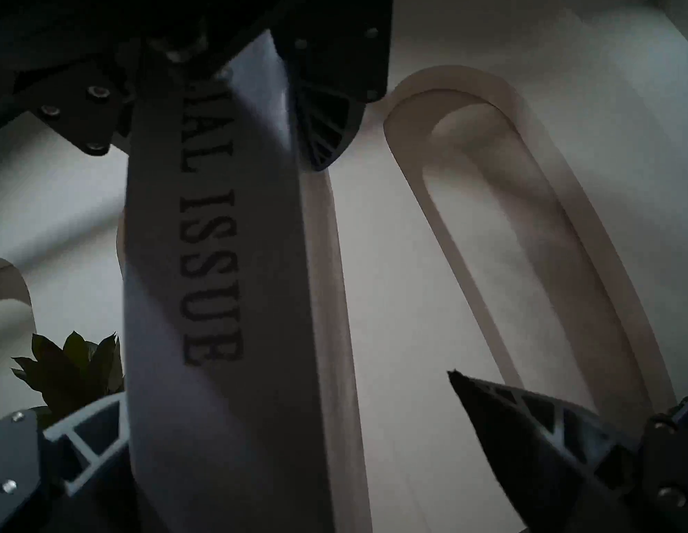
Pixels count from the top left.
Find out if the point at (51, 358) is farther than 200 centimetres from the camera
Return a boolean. False
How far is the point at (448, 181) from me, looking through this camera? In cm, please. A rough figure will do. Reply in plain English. The point at (448, 181) is at a depth of 171 centimetres.
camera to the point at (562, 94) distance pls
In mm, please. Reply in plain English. The depth of the point at (562, 94) is 1655 millimetres.
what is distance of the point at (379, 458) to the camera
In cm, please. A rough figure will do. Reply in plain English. The point at (379, 458) sits 137 centimetres from the camera.
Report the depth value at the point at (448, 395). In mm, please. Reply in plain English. The range from the camera to the point at (448, 395) is 1258 millimetres.
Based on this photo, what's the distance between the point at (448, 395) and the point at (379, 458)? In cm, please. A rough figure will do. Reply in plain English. The Euclidean distance from the point at (448, 395) to the point at (379, 458) measures 43 centimetres.
